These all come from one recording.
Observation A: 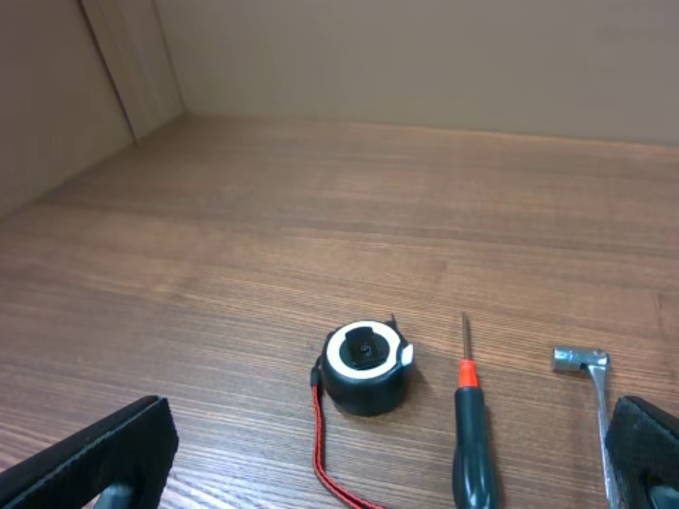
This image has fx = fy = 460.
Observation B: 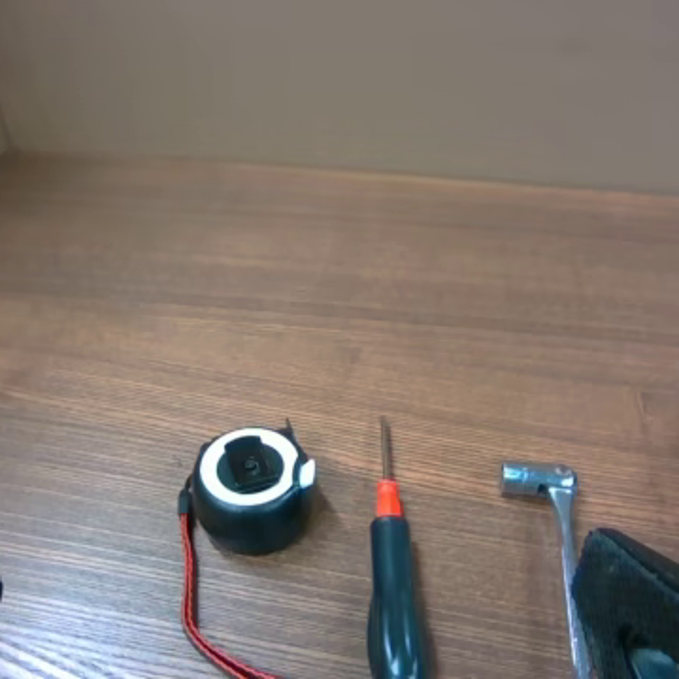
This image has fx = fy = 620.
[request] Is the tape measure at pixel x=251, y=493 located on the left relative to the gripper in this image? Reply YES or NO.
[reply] YES
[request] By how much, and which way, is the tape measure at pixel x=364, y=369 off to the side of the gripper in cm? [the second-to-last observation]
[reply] left: 1.8 cm
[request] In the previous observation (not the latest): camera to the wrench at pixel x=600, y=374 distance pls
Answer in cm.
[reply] roughly 28.4 cm
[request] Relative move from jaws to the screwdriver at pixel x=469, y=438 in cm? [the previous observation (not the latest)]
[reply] right: 3.9 cm; down: 12.1 cm; forward: 10.4 cm
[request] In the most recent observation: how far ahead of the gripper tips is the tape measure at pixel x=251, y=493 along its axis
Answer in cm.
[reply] roughly 13.7 cm
